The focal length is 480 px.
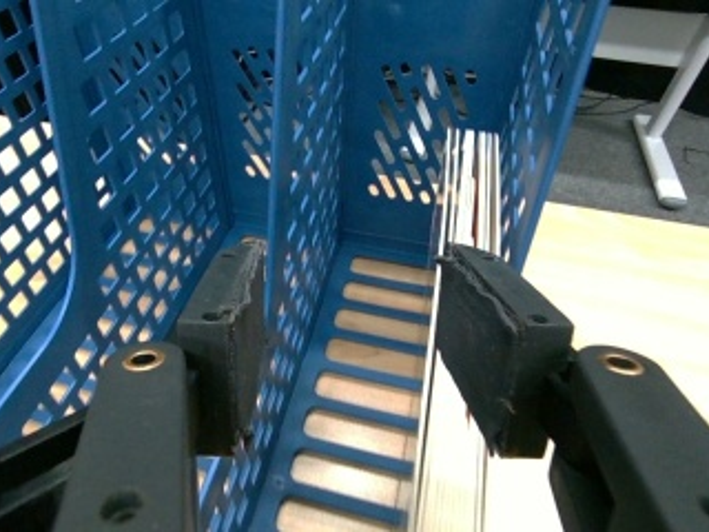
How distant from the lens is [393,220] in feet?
1.052

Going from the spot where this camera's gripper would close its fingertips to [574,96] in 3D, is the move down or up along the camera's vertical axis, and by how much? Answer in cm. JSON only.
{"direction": "up", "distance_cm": 5.4}

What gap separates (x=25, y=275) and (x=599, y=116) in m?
1.894

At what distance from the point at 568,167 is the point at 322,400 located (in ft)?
4.849

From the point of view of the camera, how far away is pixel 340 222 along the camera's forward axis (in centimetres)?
32.3

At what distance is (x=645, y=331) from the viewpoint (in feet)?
1.029

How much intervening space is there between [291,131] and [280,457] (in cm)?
16.2

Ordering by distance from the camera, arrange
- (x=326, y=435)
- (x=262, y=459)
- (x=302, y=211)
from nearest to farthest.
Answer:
(x=302, y=211) < (x=262, y=459) < (x=326, y=435)

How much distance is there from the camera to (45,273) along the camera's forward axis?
27.8cm

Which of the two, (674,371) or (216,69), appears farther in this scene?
(674,371)

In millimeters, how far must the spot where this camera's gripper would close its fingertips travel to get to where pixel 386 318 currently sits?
196

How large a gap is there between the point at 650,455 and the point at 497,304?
0.033 meters

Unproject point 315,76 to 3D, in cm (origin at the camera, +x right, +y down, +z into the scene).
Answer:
(-1.5, -7.2, 18.2)

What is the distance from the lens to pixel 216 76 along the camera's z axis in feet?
0.885

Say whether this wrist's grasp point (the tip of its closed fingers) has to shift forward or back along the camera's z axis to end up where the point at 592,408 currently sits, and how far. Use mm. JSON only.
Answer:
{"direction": "back", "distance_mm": 46}

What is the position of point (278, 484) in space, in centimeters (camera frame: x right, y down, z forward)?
(-3.8, 10.7, 23.1)

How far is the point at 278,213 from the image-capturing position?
0.542ft

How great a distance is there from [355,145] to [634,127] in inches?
67.12

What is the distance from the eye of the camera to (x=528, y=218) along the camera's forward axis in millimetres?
152

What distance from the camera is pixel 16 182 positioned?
9.59 inches

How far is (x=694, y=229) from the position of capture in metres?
0.385

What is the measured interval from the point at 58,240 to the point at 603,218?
0.391 metres

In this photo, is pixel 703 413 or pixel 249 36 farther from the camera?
pixel 703 413

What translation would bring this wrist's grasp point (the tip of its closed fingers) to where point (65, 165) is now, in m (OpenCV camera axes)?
(-0.107, -0.046, 0.057)

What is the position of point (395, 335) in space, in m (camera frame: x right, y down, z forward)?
(0.024, 0.043, 0.297)

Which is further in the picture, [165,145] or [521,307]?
[165,145]

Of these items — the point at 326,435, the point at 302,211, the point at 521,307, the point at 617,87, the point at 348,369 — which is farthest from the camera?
the point at 617,87
